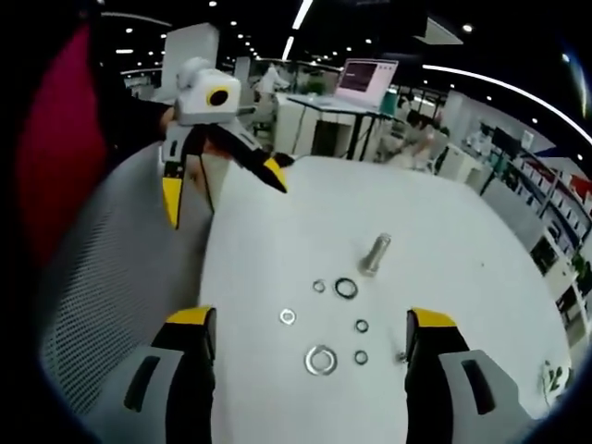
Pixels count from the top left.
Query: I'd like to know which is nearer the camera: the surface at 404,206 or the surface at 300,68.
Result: surface at 404,206
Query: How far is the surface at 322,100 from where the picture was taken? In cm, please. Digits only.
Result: 70.0
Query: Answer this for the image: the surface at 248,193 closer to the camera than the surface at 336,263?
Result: No.
